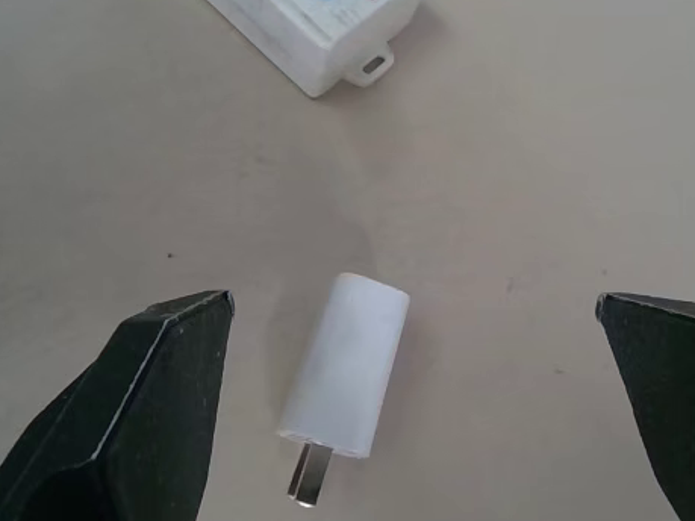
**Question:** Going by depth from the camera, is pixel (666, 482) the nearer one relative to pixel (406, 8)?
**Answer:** Yes.

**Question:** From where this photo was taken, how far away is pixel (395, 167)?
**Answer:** Roughly 0.224 m.

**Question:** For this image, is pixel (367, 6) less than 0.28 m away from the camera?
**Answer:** Yes.

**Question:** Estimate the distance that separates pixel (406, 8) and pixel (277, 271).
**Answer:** Roughly 0.108 m.

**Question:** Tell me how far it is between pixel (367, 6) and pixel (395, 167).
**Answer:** Roughly 0.057 m.

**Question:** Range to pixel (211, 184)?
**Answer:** Roughly 0.205 m.

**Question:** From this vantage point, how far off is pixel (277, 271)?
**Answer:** Roughly 0.201 m.

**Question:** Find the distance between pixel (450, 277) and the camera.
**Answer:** Roughly 0.212 m.

